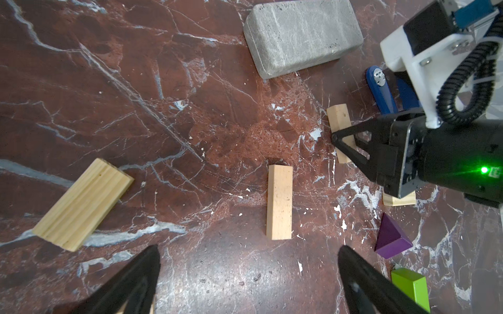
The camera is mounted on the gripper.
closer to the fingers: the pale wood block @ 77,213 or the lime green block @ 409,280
the pale wood block

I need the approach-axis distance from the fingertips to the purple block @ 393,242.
around 4.1in

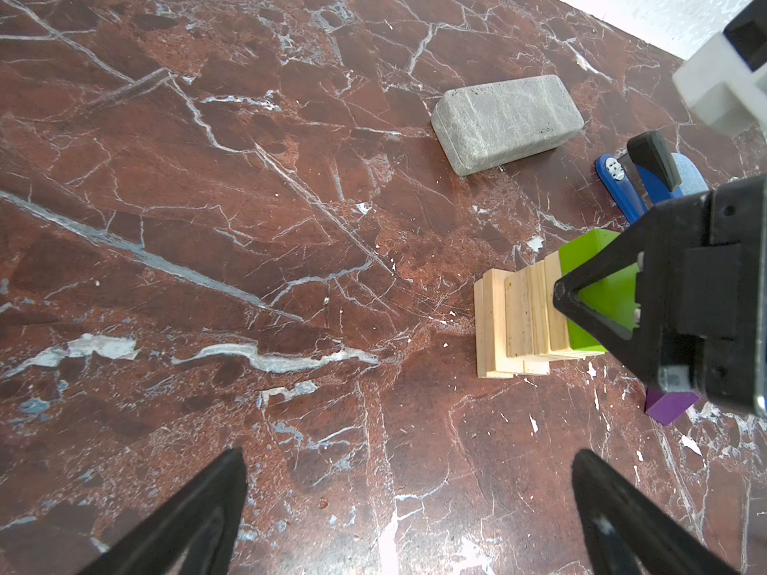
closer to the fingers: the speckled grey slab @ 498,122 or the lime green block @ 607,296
the lime green block

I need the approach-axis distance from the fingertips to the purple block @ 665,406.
around 6.4in

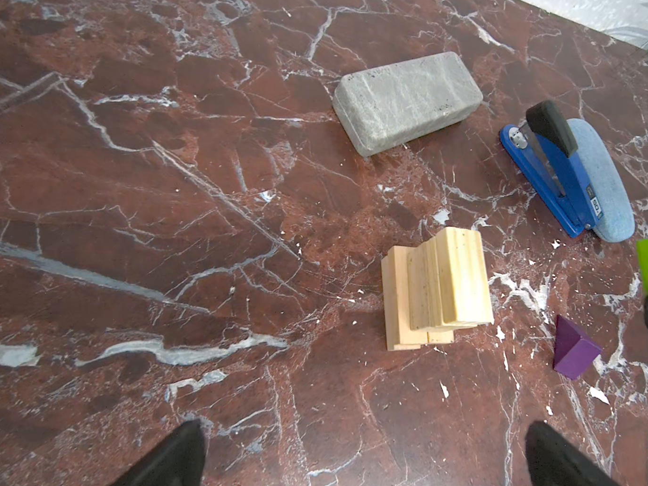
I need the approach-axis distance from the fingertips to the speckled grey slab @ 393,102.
around 10.8in

